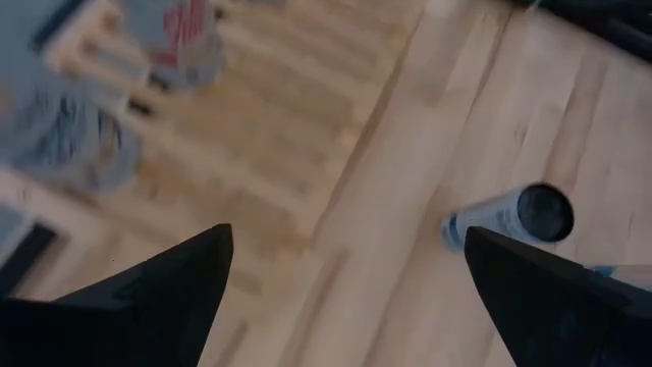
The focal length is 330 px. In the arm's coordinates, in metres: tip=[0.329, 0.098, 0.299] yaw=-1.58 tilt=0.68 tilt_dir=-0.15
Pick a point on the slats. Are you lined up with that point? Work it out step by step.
Slats: pixel (255, 133)
Going straight down, the gripper lands at: (310, 283)
Offset right in the picture ≈ -0.055 m
Offset up in the picture ≈ 0.108 m
Picture right, in the arm's axes = (cos(yaw), sin(yaw)) = (cos(-1.58), sin(-1.58)) = (-0.009, -1.000)
Picture up, in the arm's axes = (-sin(yaw), cos(yaw)) = (1.000, -0.009)
Move = offset right * picture right + offset up * picture up = -0.055 * (-0.009, -1.000) + 0.108 * (1.000, -0.009) = (0.108, 0.054) m
New position = tip + move = (0.329, 0.098) + (0.108, 0.054) = (0.437, 0.152) m
Length of the move = sqrt(0.108^2 + 0.054^2) = 0.121 m
Lined up (within 0.02 m)? 0.121 >= 0.02, so no
